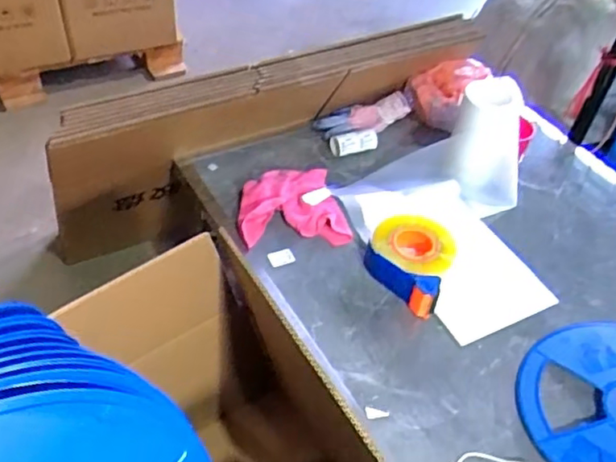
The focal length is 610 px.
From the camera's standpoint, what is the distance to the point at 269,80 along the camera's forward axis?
3.572ft

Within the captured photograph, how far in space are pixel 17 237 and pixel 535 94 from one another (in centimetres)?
155.1

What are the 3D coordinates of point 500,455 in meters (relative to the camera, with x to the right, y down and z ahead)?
(0.251, 0.294, 0.793)

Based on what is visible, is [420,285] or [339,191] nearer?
[420,285]

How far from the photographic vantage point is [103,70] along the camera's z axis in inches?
78.74

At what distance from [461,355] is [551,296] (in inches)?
7.94

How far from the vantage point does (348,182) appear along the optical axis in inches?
44.55

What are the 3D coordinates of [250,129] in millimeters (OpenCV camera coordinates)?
(-109, -191, 1140)

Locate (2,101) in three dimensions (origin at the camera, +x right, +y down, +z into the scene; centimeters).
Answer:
(-94.9, -40.1, 188.5)

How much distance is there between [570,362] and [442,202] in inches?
13.84

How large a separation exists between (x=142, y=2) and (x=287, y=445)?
1.411 metres

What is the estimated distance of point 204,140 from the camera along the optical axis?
3.728 ft

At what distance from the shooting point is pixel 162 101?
1.022m

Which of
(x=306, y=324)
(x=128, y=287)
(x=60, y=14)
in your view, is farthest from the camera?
(x=60, y=14)

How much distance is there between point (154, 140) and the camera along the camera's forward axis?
3.525 ft

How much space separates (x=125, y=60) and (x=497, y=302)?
1622 millimetres

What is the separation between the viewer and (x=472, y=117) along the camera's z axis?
3.595ft

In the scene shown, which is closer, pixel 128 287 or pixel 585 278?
pixel 128 287

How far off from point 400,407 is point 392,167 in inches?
18.19

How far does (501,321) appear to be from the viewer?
940mm

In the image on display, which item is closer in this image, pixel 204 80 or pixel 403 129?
pixel 204 80

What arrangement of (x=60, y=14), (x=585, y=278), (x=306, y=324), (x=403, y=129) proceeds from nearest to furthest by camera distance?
(x=306, y=324)
(x=585, y=278)
(x=403, y=129)
(x=60, y=14)

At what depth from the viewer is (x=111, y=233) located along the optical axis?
1350 millimetres
